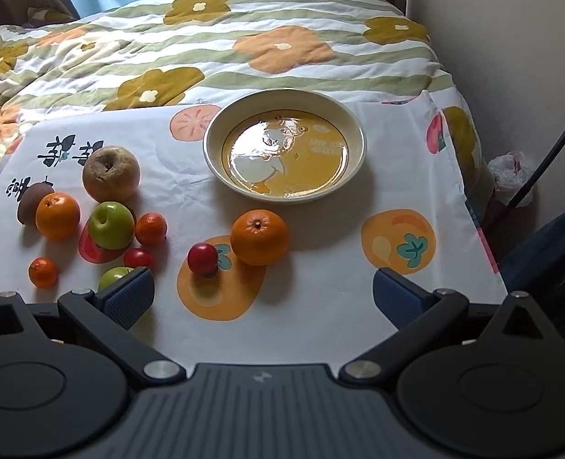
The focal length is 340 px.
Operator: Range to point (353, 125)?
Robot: 0.42 metres
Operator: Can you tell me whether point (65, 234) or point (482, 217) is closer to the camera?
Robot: Point (65, 234)
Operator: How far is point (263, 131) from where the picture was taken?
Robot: 0.45 metres
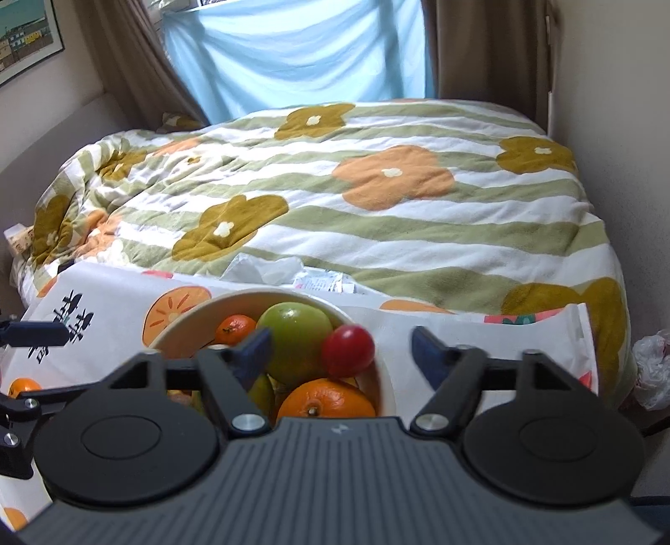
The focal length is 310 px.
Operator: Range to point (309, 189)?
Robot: 0.72 metres
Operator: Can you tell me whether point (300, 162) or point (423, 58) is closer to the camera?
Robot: Point (300, 162)
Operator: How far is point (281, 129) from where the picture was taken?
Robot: 1.05 metres
